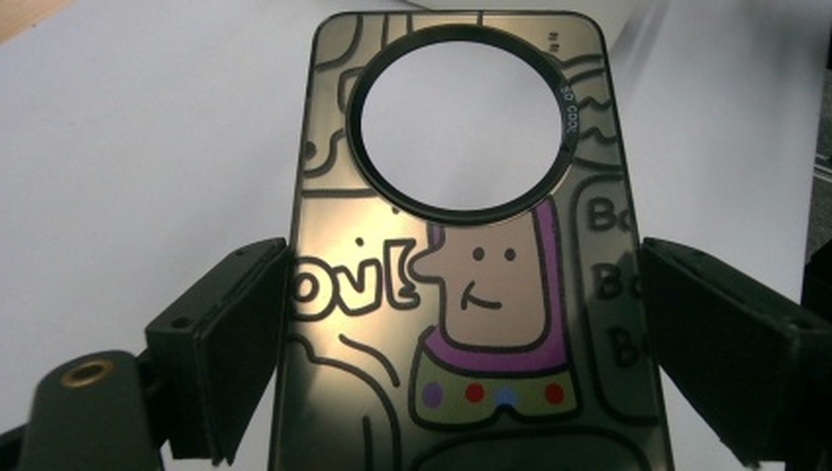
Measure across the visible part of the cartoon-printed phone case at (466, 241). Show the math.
True size ≈ 7.1 cm
Edges: (293, 241), (636, 241)
Size in the image = 636 - 293 = 343 px
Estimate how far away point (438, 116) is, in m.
0.267
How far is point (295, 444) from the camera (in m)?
0.076
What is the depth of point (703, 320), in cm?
6.8
